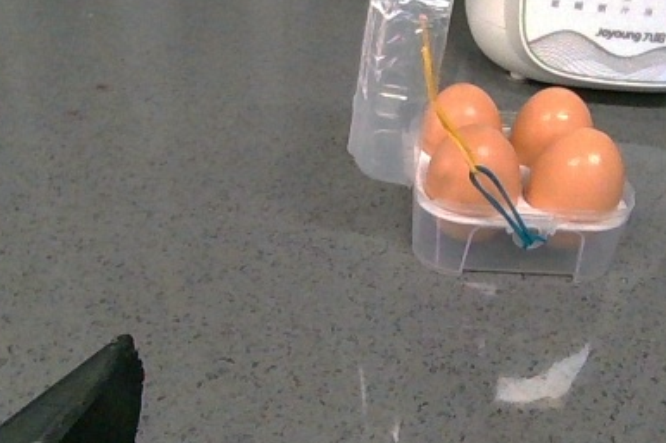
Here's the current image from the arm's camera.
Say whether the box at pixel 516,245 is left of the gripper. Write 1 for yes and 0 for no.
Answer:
0
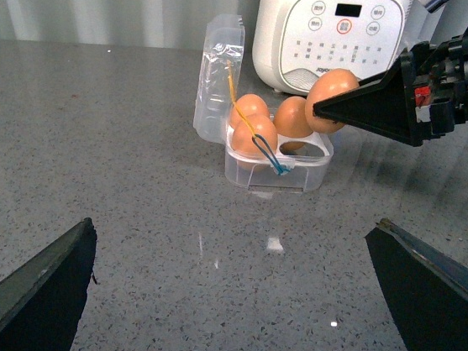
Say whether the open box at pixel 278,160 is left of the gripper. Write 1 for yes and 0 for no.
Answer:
0
